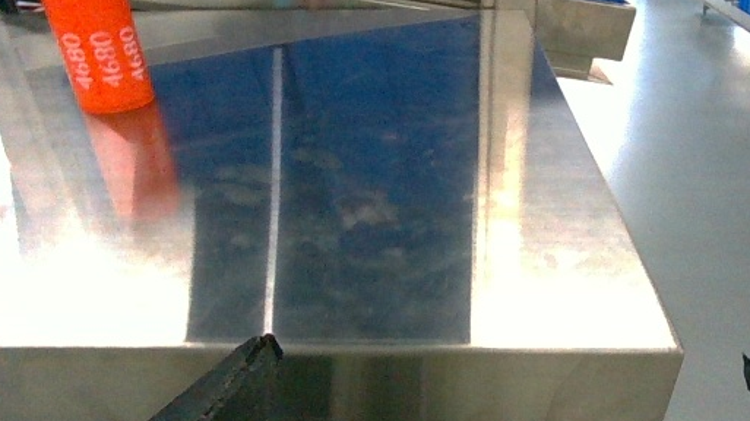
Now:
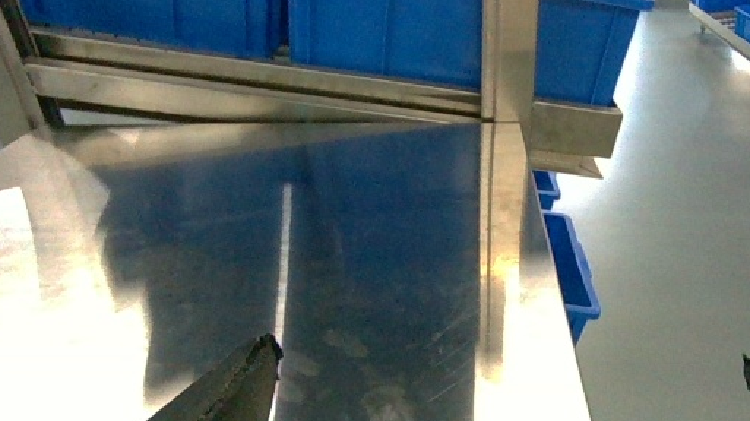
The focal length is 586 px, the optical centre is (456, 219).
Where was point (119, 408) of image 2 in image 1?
[26, 209]
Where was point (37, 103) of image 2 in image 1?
out of view
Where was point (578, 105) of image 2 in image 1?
out of view
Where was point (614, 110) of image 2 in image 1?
[626, 6]
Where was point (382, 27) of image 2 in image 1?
out of view
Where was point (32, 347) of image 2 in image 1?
out of view
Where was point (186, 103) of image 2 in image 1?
out of view
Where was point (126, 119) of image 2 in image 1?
hidden
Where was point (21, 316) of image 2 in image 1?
out of view
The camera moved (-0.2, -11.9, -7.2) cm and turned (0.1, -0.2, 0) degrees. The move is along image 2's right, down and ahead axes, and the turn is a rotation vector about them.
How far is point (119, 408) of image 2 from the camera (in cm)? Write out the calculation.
Match in image 1: (26, 209)
Lens distortion: small
Without the rotation = (26, 209) rotated by (-0.1, 0.2, 0) degrees = (29, 210)
Parallax in y = 210 - 408 = -198 px
Pixels from centre = 210 - 219 = -9 px
Depth = (focal length * move down - pixels from centre * move ahead) / parallax = (586 * (-11.9) - (-9) * (-7.2)) / (-198) = (-6973.4 - 64.8) / (-198) = -7038.2 / (-198) = 35.5 cm
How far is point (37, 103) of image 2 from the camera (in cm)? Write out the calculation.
Match in image 1: out of view, so can't triangulate
Depth ≈ 73.9 cm
